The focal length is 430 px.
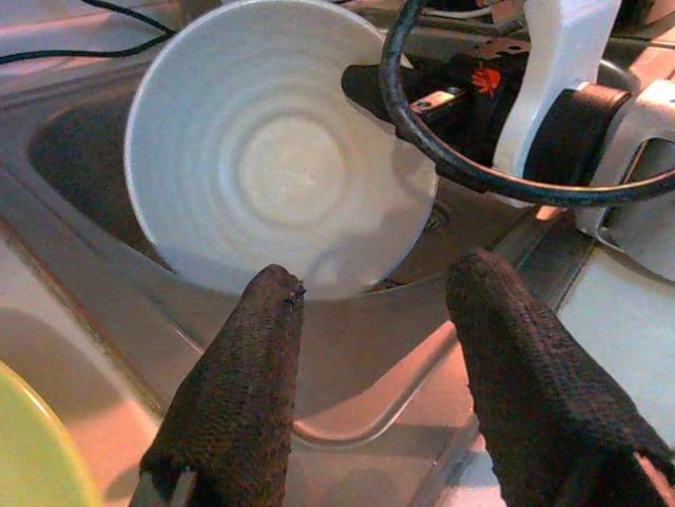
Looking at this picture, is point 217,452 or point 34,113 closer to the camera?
point 217,452

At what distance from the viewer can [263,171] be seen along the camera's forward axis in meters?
0.267

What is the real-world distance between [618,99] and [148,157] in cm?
22.0

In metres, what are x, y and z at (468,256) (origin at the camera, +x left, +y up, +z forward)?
(-0.029, 0.000, 0.097)

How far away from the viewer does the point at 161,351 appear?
0.153m

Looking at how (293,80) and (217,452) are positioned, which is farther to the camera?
(293,80)

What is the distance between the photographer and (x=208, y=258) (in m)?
0.253

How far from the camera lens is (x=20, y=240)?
0.211 meters

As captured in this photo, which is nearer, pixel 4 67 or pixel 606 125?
pixel 606 125

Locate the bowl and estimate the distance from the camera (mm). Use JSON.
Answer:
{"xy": [274, 160], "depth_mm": 266}

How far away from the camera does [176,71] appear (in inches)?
8.83

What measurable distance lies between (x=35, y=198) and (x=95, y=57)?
259 mm

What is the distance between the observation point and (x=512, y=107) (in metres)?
0.165

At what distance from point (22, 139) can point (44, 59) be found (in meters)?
0.151

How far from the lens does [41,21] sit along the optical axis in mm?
396

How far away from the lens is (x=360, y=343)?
15.2 cm

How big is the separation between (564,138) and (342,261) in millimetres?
134

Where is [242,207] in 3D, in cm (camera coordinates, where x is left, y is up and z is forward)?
(6.2, 3.1, 26.7)
